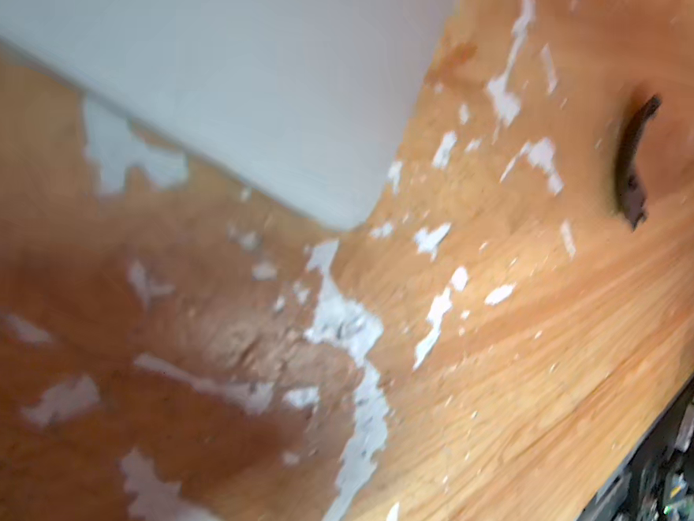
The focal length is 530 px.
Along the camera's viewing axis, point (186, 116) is 4 inches out.
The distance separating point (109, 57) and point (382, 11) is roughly 2 inches.
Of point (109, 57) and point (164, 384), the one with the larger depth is point (164, 384).
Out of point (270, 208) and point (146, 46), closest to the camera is point (146, 46).
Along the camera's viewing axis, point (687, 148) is 11 inches out.
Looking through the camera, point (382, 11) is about 4 inches away.
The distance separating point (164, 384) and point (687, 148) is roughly 12 inches.
